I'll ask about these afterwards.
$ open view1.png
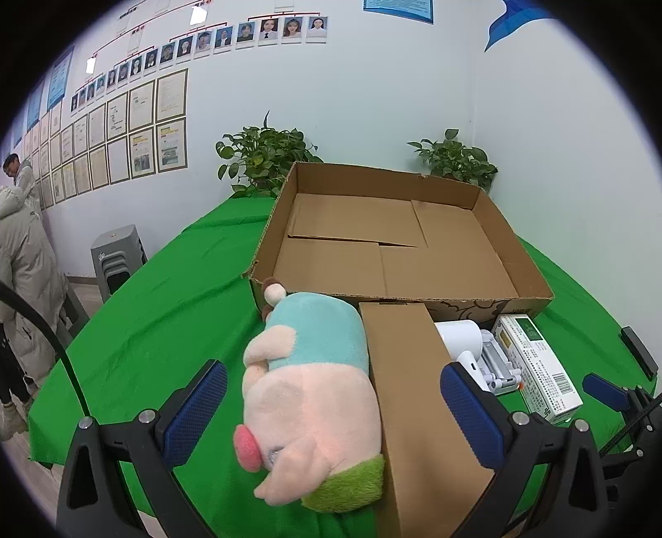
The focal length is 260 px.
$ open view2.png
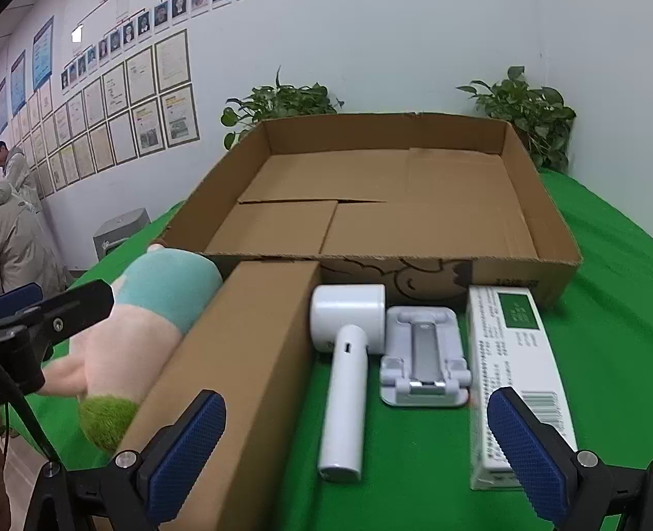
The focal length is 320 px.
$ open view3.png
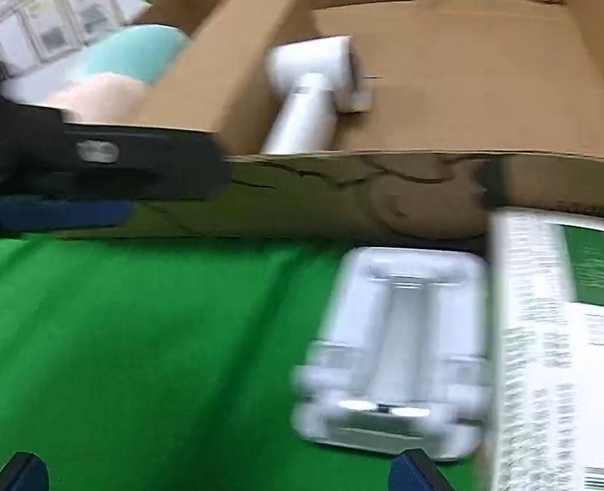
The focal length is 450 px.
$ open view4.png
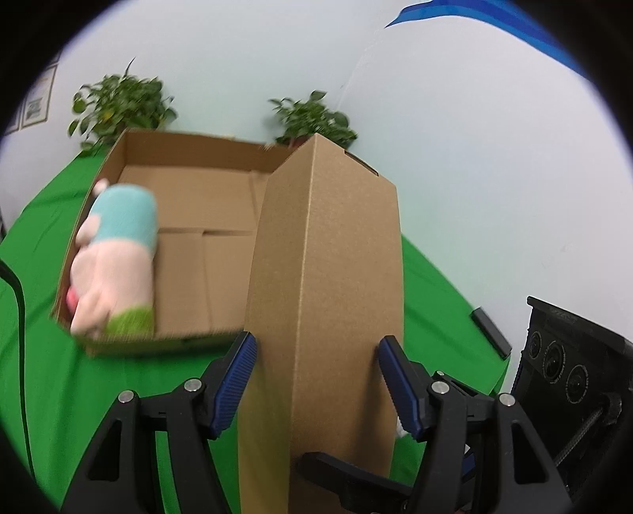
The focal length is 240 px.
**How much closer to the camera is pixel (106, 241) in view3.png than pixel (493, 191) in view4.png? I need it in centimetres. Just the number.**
25.6

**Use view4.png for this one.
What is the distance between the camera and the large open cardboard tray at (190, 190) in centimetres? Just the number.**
37.7

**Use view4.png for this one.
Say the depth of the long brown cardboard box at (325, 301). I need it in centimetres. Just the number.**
10.8

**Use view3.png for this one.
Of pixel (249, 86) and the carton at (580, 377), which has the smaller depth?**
carton at (580, 377)

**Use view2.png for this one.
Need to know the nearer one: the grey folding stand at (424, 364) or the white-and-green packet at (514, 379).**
white-and-green packet

